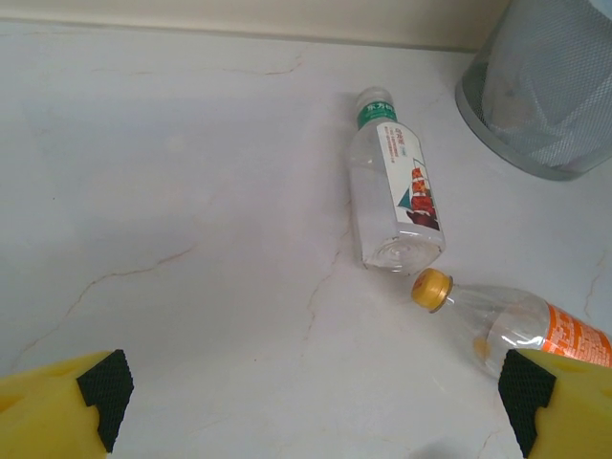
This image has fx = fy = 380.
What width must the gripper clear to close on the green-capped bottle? roughly 7.2 cm
